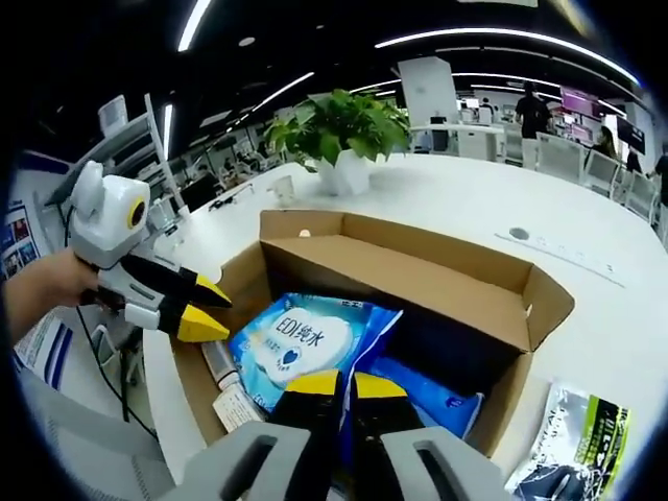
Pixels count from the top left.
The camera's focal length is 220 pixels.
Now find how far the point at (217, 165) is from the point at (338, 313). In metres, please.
Around 6.588 m, point to point.
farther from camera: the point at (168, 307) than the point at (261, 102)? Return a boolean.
False
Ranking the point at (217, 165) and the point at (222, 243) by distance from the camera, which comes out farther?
The point at (217, 165) is deeper.
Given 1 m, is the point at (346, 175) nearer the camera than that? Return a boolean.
True
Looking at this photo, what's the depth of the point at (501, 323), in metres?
Around 0.115 m.
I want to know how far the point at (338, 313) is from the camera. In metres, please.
About 0.169 m from the camera.
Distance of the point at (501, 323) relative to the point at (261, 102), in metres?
I'd say 6.602 m.
